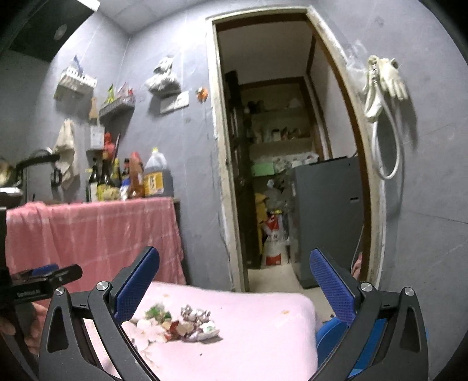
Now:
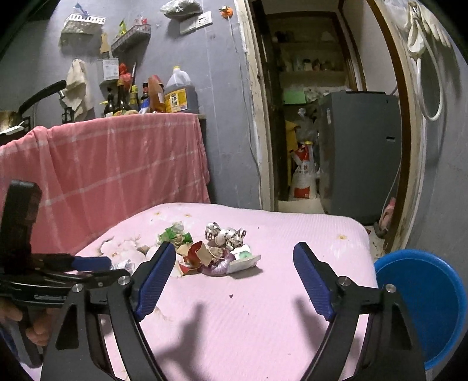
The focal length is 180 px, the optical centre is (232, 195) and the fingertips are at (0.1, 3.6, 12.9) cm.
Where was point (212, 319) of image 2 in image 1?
[188, 368]
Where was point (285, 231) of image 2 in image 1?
[241, 309]
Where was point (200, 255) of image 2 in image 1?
[178, 329]
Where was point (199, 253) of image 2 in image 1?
[177, 328]
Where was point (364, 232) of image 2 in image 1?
[308, 303]
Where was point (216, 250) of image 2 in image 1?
[189, 325]
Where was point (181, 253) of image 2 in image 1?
[164, 327]
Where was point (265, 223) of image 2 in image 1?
[226, 303]
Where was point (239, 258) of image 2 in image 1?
[206, 331]
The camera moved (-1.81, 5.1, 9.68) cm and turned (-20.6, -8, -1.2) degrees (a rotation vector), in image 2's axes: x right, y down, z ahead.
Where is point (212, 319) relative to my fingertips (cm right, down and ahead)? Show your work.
Same point in image 1: (188, 368)
Lens distortion: too large to triangulate
Depth by eye: about 12.7 cm
Right of the camera: about -1.7 cm
Down from the camera: about 10.6 cm
From the fingertips = (right, down, depth) - fingertips = (-1.7, 10.6, 12.7) - (0.1, 3.6, 12.9) = (-1.8, 7.0, -0.2) cm
Between the fingers? no
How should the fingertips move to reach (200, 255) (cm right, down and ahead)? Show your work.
Same point in image 1: (178, 329)
Lens distortion: too large to triangulate
Depth by eye: about 18.3 cm
Right of the camera: about -3.4 cm
Down from the camera: about 6.4 cm
From the fingertips = (right, down, depth) - fingertips = (-3.4, 6.4, 18.3) - (0.1, 3.6, 12.9) = (-3.5, 2.8, 5.4) cm
Between the fingers? no
